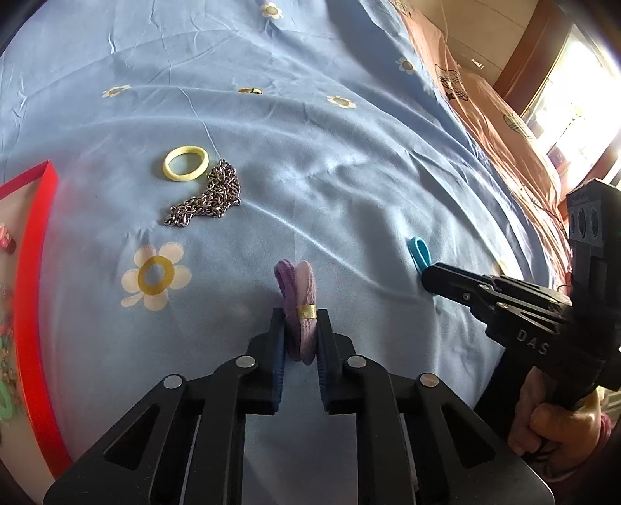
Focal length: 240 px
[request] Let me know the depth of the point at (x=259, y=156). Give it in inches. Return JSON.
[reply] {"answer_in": 7.5}
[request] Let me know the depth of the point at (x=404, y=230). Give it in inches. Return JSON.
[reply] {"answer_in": 6.8}
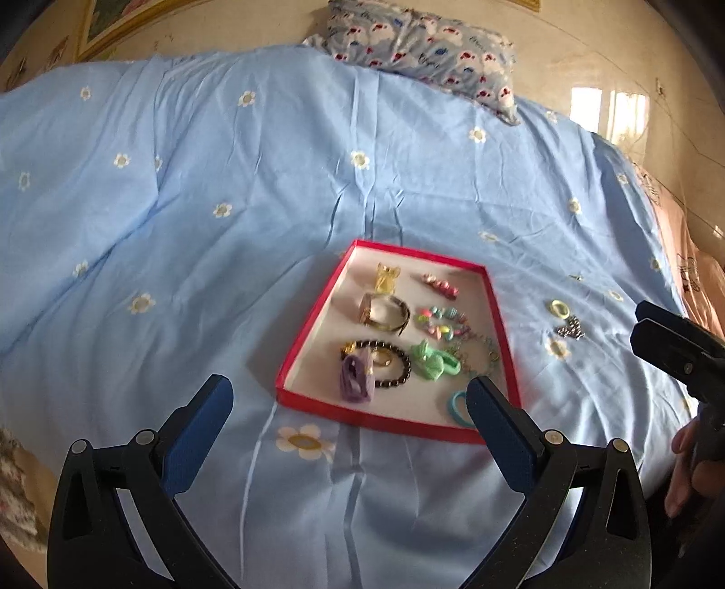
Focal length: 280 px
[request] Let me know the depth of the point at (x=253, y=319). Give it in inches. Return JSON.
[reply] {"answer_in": 11.5}
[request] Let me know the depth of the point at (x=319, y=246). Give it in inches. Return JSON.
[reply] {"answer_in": 19.2}
